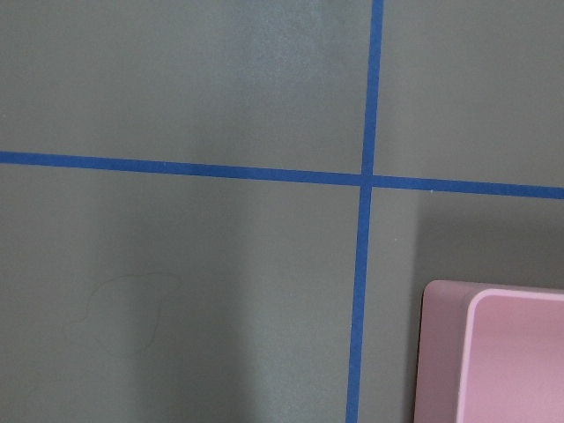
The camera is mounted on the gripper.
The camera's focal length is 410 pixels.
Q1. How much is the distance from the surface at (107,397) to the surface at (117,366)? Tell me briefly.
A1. Just about 28 millimetres.

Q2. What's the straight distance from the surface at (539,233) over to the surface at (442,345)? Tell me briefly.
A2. Around 146 millimetres.

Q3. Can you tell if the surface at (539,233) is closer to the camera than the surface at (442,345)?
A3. no

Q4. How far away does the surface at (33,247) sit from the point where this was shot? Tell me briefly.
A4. About 346 millimetres.

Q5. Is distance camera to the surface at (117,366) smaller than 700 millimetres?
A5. yes

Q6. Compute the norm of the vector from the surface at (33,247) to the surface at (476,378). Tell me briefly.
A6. Roughly 392 millimetres.

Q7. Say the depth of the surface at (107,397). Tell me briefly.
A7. Approximately 345 millimetres.

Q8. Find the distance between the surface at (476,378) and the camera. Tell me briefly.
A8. The depth is 345 millimetres.

